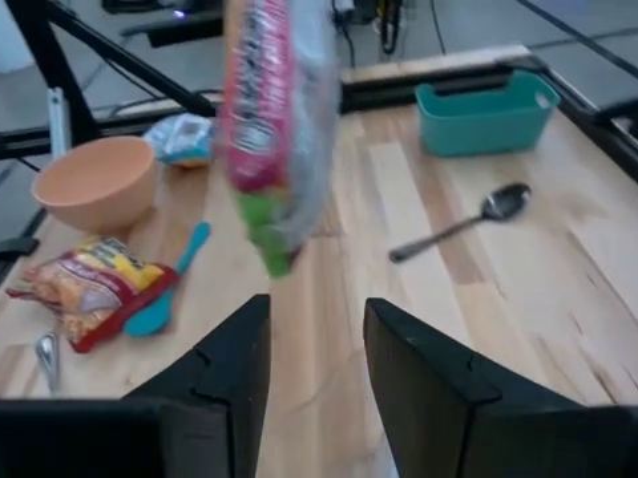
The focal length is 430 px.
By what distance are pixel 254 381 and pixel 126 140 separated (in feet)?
1.791

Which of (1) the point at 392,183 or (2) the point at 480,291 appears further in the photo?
(1) the point at 392,183

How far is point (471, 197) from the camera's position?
509 mm

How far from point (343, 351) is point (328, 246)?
5.22 inches

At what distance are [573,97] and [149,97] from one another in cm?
72.5

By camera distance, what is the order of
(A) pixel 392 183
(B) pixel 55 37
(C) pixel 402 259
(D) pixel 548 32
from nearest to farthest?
(C) pixel 402 259 < (A) pixel 392 183 < (B) pixel 55 37 < (D) pixel 548 32

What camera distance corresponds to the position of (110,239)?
1.468 ft

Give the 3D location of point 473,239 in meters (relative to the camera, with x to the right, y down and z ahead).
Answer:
(0.157, 0.001, 0.457)

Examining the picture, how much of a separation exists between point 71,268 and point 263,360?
1.262ft

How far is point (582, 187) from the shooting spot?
0.502 meters

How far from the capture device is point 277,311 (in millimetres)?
410

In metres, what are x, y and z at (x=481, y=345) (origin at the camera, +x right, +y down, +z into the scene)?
(0.132, 0.088, 0.365)

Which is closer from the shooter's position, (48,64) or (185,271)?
(185,271)

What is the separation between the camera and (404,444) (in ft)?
0.264

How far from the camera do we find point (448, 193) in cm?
52.0

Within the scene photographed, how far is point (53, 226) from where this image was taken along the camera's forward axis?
545 millimetres

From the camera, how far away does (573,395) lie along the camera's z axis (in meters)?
0.329

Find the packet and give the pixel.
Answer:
(271,133)
